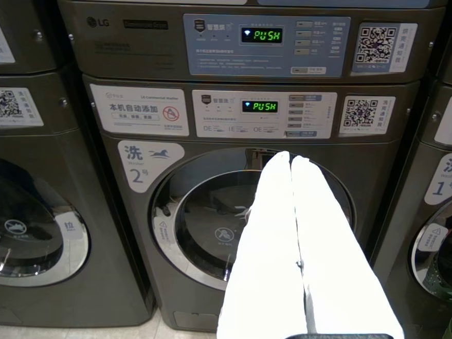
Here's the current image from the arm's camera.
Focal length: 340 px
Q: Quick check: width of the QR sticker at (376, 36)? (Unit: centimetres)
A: 6.5 centimeters
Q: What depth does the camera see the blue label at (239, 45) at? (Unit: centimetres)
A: 59.1 centimeters
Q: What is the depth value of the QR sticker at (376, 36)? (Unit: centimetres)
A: 59.1 centimeters
